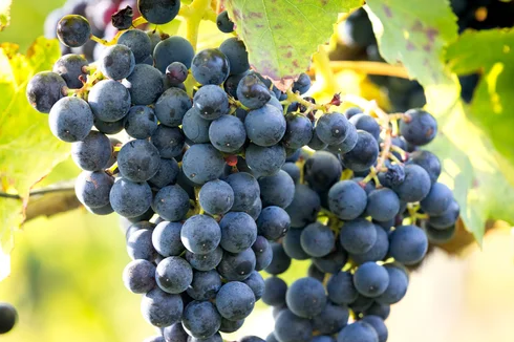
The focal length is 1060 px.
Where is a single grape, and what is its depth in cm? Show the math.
Pixel: (70, 120)
Opposite edges: (69, 142), (71, 97)
Apparent span = sqrt((71 - 69)^2 + (142 - 97)^2) = 45 px
True span ≈ 1.3 cm
Distance = focal length * true span / apparent span = 1060 * 1.3 / 45 = 30.6 cm
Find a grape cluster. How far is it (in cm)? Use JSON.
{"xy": [350, 263], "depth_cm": 38.3}
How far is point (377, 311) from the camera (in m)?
0.388
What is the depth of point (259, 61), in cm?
32.0
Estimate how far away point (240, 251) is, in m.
0.322
